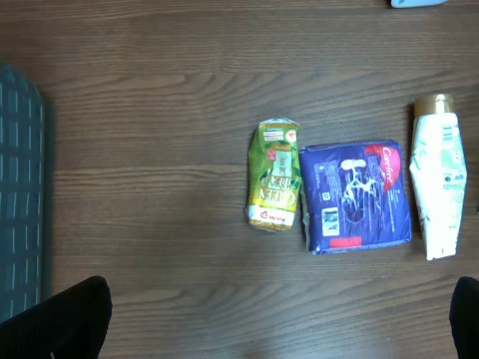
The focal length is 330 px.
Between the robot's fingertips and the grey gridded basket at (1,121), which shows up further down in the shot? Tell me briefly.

In the shot, the robot's fingertips appear further down.

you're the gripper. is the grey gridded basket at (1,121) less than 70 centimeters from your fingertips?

Yes

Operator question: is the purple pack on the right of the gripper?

Yes

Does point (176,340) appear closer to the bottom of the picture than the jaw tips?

Yes.

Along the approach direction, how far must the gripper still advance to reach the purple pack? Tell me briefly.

25.0 centimeters ahead.

